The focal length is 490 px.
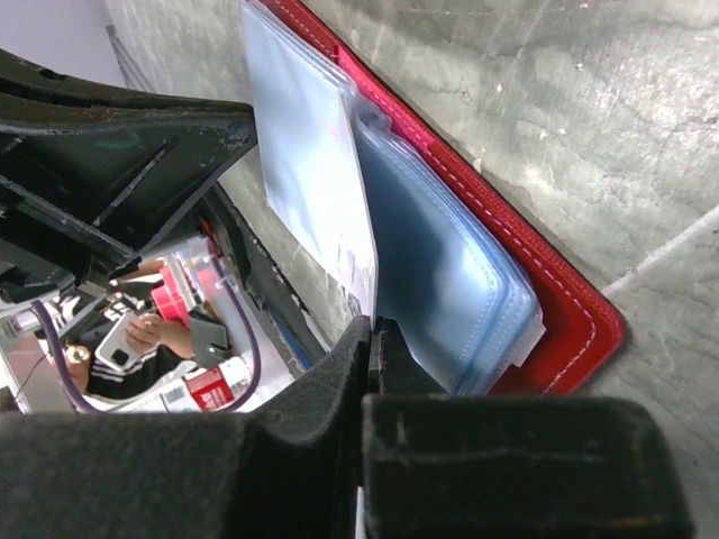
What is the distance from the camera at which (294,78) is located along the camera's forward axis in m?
0.152

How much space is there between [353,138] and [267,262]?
21.3cm

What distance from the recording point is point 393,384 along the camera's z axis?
89 millimetres

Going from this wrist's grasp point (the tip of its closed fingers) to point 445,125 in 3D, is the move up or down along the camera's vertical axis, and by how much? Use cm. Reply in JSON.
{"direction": "up", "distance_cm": 5.0}

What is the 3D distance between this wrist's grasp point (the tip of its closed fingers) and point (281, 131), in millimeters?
80

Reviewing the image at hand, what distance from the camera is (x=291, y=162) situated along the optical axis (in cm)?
18.1

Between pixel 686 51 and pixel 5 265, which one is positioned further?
pixel 5 265

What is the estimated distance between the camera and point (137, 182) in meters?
0.211

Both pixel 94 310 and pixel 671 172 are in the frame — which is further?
pixel 94 310

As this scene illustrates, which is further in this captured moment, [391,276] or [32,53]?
[32,53]

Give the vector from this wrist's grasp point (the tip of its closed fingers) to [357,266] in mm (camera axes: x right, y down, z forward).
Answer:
(-6, -19, 1)

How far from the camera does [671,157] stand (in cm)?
6.5

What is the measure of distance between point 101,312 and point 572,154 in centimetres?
153.1

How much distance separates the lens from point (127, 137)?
0.198 m

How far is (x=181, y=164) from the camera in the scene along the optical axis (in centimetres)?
21.3

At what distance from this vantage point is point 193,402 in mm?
740

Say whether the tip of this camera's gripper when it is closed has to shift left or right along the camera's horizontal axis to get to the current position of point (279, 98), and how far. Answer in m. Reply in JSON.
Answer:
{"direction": "left", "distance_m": 0.033}

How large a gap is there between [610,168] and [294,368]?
0.321 m

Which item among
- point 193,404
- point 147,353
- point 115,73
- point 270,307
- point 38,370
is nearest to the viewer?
point 270,307

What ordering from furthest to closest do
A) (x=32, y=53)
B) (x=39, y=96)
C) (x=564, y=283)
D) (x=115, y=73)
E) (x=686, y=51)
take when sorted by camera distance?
(x=115, y=73) → (x=32, y=53) → (x=39, y=96) → (x=564, y=283) → (x=686, y=51)

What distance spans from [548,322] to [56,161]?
193mm

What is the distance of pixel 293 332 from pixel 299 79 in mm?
224

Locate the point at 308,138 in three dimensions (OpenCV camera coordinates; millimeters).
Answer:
(-16, -43, 161)

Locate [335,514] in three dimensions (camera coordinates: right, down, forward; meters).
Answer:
(-0.003, 0.030, 0.061)

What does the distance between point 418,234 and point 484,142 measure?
0.096 feet

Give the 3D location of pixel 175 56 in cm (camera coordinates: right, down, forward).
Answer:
(-12.2, -14.3, 33.4)

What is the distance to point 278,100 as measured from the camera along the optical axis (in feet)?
0.555
